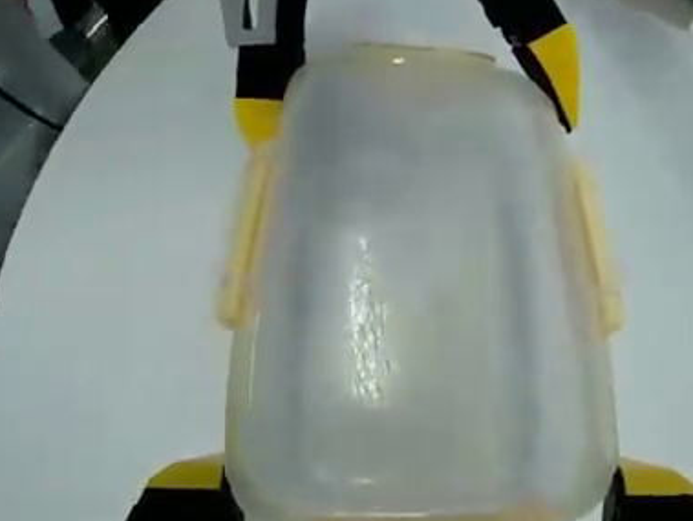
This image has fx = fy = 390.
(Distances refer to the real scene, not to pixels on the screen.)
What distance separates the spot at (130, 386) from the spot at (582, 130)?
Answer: About 318 millimetres apart.
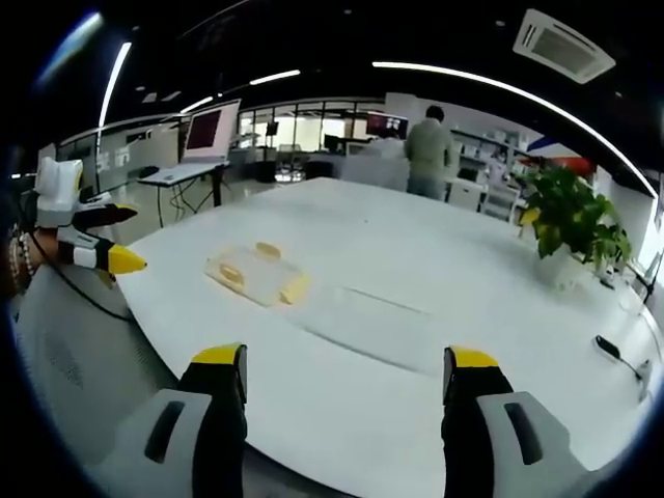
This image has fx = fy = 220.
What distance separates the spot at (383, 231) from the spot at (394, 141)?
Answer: About 2260 millimetres apart.
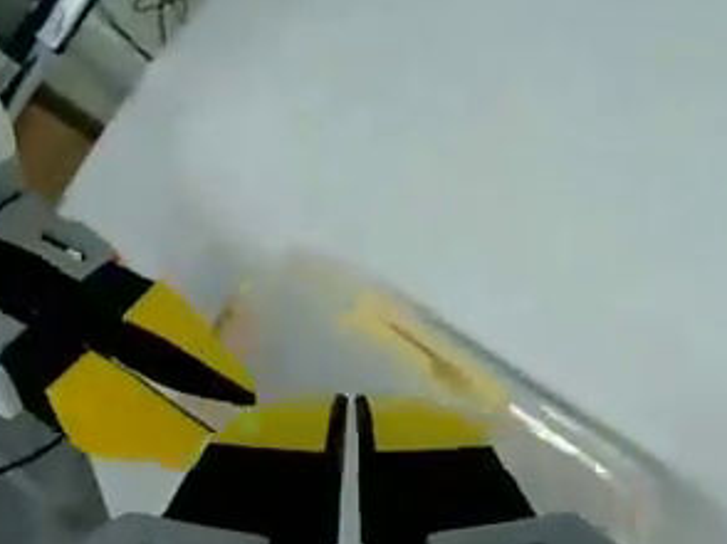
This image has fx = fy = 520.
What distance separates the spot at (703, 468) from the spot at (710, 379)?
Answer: About 34 millimetres apart.
